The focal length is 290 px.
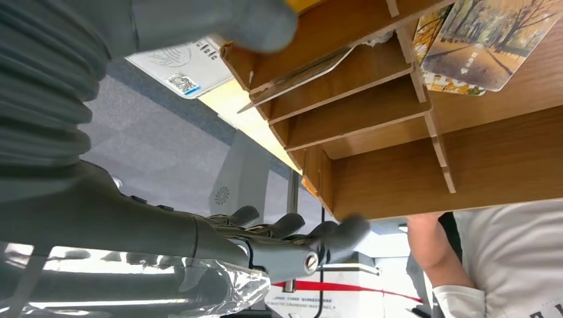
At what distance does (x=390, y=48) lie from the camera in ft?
0.537

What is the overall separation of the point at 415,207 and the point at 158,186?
3143 millimetres

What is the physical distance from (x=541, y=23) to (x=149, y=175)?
9.777 ft

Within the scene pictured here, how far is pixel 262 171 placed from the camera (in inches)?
60.31

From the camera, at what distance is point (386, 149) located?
0.246 metres

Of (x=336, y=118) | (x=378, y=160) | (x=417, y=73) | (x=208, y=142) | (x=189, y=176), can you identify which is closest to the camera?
(x=417, y=73)

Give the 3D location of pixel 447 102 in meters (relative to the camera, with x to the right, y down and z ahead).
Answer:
(0.121, -0.044, 0.206)

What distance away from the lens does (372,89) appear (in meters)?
0.189

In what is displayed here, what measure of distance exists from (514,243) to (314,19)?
0.716 m

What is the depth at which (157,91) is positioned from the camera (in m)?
1.641

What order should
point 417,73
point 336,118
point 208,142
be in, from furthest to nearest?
1. point 208,142
2. point 336,118
3. point 417,73

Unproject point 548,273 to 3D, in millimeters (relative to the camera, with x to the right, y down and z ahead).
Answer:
(533, 223, 567)

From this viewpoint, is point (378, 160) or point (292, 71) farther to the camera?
point (378, 160)

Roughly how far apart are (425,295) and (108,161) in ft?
11.412

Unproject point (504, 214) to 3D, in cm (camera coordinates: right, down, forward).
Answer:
(52.0, 12.2, 65.8)

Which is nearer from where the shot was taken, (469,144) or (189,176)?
(469,144)

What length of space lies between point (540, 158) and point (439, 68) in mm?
86

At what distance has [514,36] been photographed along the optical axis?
0.167 metres

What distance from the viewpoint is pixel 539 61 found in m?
0.174

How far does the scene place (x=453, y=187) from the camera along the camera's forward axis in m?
0.197

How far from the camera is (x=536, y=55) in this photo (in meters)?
0.172

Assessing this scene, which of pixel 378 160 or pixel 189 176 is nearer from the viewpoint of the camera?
pixel 378 160

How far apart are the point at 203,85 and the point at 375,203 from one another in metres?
0.186
